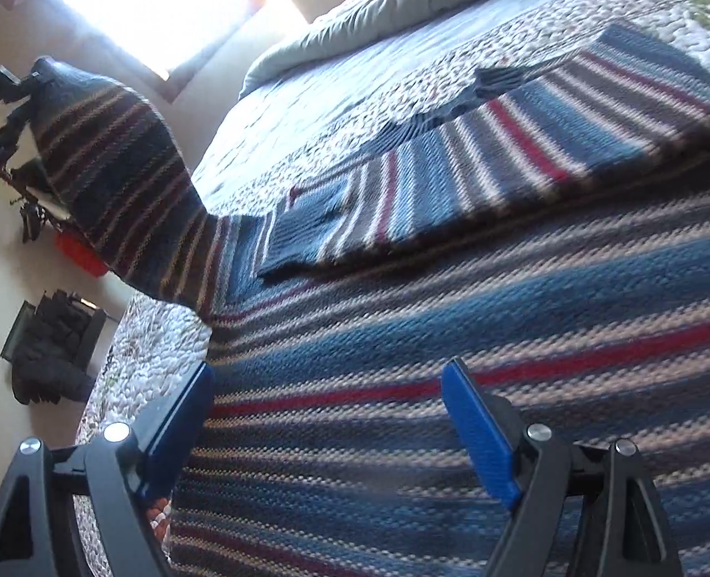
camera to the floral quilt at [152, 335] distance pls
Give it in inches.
19.1 in
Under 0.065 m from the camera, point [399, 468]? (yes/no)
No
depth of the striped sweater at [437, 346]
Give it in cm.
16.8 cm
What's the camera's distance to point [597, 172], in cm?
13.8 cm
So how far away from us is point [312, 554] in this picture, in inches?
5.5 in
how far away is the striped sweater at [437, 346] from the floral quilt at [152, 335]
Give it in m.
0.496 m
